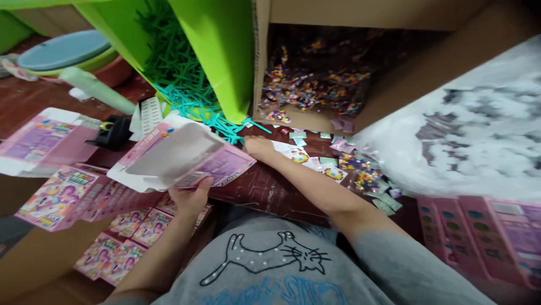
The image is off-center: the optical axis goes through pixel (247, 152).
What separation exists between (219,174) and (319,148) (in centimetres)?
34.8

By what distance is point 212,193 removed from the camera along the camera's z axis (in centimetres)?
39.9

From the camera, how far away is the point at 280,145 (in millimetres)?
444

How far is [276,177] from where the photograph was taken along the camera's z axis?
40.7cm

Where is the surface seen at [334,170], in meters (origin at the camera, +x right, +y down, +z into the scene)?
(0.265, 0.075, 0.412)

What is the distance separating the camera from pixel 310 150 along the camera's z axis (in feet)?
1.455

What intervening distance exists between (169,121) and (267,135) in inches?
12.73

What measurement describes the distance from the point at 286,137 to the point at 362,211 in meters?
0.312

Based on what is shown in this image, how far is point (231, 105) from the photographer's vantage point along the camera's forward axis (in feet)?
1.442

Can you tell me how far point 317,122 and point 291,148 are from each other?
0.531 feet

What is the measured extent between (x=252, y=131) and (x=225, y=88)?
18.9cm

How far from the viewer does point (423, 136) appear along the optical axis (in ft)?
1.542

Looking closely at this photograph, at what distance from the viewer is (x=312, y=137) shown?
18.09 inches

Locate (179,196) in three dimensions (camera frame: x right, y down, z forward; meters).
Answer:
(-0.132, 0.115, 0.259)

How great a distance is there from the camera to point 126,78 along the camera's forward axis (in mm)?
592

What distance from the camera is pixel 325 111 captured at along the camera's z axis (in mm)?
481

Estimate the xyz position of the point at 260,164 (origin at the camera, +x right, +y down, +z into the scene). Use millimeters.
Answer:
(40, 53, 425)

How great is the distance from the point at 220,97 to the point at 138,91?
0.483 meters
